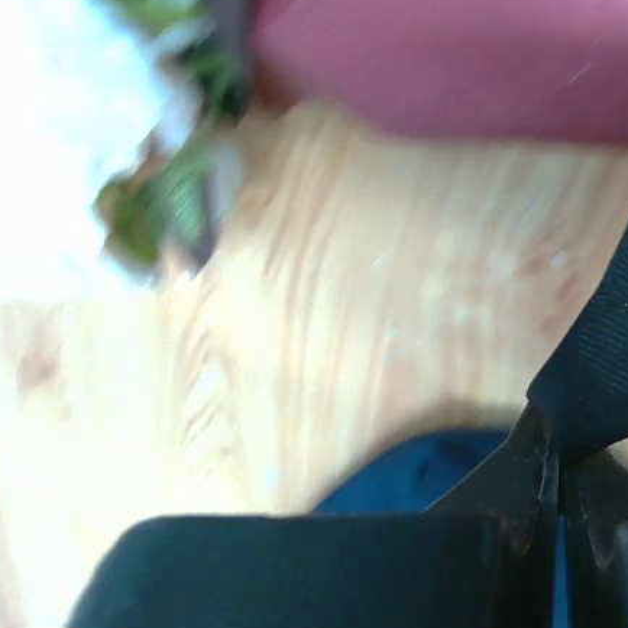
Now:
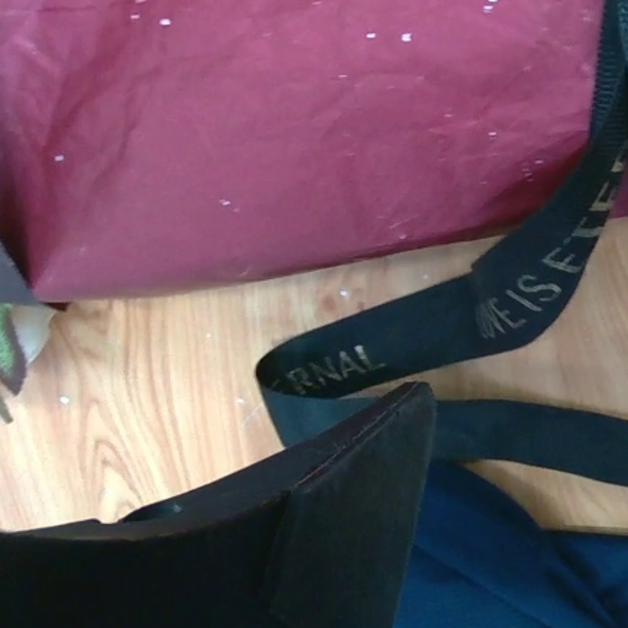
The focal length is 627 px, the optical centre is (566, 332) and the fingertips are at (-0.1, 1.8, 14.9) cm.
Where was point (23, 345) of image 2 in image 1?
[215, 211]
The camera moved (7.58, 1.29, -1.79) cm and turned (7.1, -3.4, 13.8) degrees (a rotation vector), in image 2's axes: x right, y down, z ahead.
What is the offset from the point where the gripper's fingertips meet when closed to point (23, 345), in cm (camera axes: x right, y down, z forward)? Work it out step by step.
In image 1: (215, 211)
Lens distortion: small
Corrected for the turn = (215, 211) rotated by (-7.1, 3.4, -13.8) degrees = (256, 371)
Shift in x = 256 - 23 = 233 px
Pixels from centre = 256 - 566 = -310 px
Depth = (focal length * move right - pixels from centre * move ahead) / shift = (627 * 7.58 - (-310) * (-1.79)) / 233 = (4752.66 - 554.9) / 233 = 4197.76 / 233 = 18.0 cm
Right of the camera ≈ -15.8 cm
Down from the camera ≈ 0.4 cm
Offset = (right, down, depth) - fingertips = (-15.8, 0.4, 18.0) - (-0.1, 1.8, 14.9) = (-15.7, -1.4, 3.1) cm
Is that point where the fingertips would close? no
